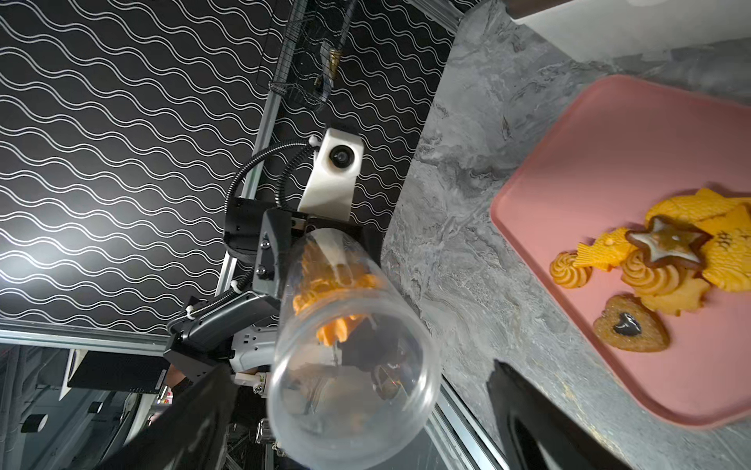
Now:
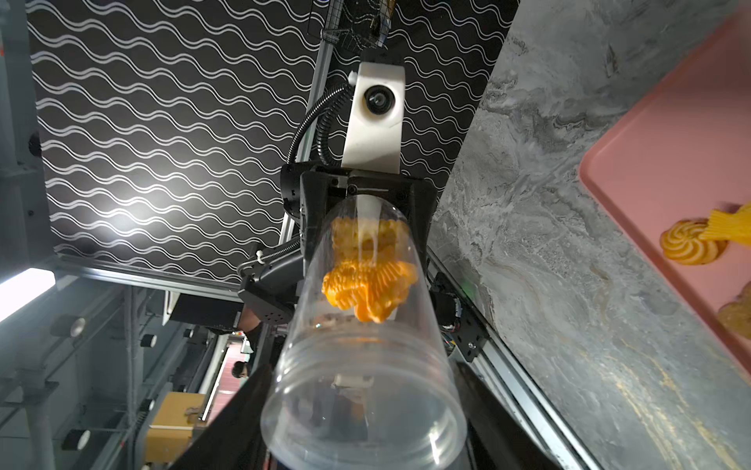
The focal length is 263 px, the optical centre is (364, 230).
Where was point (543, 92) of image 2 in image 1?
[461, 148]
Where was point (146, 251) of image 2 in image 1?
[45, 301]
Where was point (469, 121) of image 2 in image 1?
[406, 169]
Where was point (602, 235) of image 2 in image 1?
[511, 267]
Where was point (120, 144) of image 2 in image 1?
[27, 176]
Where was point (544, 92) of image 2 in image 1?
[462, 148]
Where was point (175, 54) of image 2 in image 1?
[111, 89]
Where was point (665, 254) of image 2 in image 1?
[554, 280]
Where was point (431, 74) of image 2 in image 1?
[372, 128]
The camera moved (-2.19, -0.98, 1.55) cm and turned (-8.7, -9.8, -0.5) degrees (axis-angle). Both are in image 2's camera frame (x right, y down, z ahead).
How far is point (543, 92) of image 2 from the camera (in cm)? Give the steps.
Same point in image 1: (461, 148)
Lens distortion: small, but non-square pixels can throw off triangulation
Estimated depth ≈ 46.9 cm
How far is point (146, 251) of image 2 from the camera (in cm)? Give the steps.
Same point in image 1: (45, 301)
Lens distortion: small
Corrected for the turn = (45, 301) rotated by (8.7, 9.8, 0.5) degrees = (143, 250)
Disparity in x = 143 - 146 = -3 px, too small to triangulate
Estimated depth ≈ 69.3 cm
